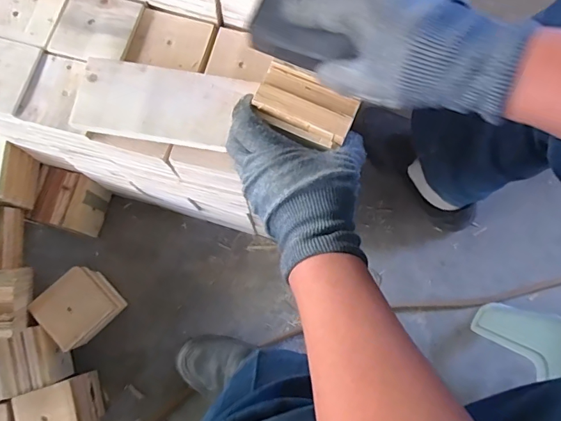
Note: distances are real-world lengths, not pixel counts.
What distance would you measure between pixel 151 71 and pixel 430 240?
544 mm

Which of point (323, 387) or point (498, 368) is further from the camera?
point (498, 368)

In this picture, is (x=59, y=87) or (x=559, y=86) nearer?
(x=559, y=86)

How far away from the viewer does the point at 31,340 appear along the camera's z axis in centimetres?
67.6

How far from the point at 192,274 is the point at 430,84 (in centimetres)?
56.1

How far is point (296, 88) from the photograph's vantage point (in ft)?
1.332

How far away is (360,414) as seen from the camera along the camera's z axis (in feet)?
0.840

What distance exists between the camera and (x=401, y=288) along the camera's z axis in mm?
749

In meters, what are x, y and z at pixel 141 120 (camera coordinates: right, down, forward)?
(-0.153, -0.099, 0.482)

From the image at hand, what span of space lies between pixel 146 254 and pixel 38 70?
0.351m

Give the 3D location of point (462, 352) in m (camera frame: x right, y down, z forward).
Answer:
(0.304, 0.237, 0.733)

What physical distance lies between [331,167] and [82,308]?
19.36 inches

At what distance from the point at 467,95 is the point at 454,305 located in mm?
536

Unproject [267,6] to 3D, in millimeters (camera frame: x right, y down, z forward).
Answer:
(-11, -178, 382)

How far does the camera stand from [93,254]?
2.541 feet

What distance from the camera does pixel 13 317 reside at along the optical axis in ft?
2.011

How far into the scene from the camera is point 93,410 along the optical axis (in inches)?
27.20

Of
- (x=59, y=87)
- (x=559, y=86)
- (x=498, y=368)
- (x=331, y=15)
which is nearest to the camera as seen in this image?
(x=559, y=86)

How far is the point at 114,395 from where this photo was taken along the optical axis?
2.385 ft

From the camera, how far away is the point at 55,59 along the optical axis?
0.528 meters

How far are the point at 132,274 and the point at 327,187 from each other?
50.4cm

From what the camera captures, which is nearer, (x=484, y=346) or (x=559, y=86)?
(x=559, y=86)

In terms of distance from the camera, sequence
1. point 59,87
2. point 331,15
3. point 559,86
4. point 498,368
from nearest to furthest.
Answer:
1. point 559,86
2. point 331,15
3. point 59,87
4. point 498,368
